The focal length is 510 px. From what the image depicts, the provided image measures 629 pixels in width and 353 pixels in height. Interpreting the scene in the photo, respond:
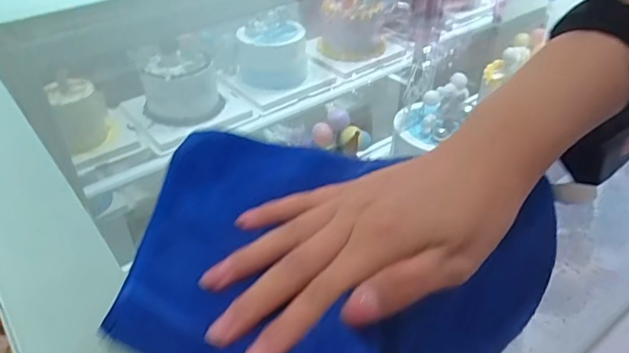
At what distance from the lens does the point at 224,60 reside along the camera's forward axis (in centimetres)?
121.6

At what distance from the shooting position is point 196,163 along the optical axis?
0.966 ft

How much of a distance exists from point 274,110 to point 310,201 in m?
0.872

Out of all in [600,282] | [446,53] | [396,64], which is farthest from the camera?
[600,282]

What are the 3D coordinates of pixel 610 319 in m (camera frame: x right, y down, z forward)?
(0.878, 0.424, 1.516)

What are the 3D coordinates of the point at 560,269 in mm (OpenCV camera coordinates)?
(739, 279, 1538)

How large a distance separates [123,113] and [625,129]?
1022mm

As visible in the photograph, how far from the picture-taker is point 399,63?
4.123 ft

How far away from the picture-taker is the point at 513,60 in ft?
2.965

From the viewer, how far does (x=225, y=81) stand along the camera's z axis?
4.025ft

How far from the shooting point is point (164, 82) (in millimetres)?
1017

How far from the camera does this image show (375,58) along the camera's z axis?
126.1 cm

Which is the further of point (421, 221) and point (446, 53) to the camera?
point (446, 53)

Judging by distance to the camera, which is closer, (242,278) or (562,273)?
(242,278)

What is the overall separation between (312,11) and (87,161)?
0.517 metres

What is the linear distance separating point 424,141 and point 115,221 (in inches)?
31.96

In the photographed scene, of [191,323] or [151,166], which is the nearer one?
[191,323]

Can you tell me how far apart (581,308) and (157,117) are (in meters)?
1.345

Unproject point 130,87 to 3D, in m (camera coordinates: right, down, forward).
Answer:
(-0.400, -0.195, 1.113)

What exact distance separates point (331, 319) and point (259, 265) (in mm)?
46

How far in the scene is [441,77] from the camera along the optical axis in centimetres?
108.4

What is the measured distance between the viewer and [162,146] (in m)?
1.015

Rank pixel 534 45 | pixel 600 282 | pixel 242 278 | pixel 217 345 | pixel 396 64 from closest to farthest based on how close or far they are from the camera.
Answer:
pixel 217 345, pixel 242 278, pixel 534 45, pixel 396 64, pixel 600 282
